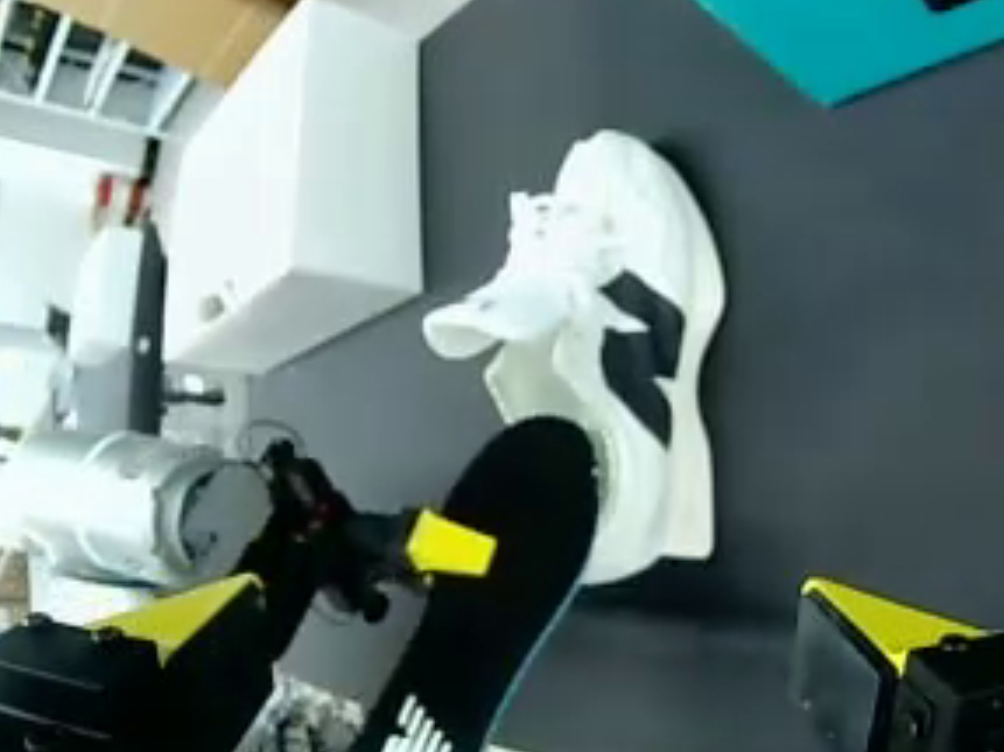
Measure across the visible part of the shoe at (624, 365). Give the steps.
Physical span: about 22.6 cm
Endpoints: (514, 197), (712, 498)
Span in the image = sqrt((712 - 514)^2 + (498 - 197)^2) = 360 px
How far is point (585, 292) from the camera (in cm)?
41.7
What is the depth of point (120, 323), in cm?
165.3
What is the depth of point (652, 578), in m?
0.460
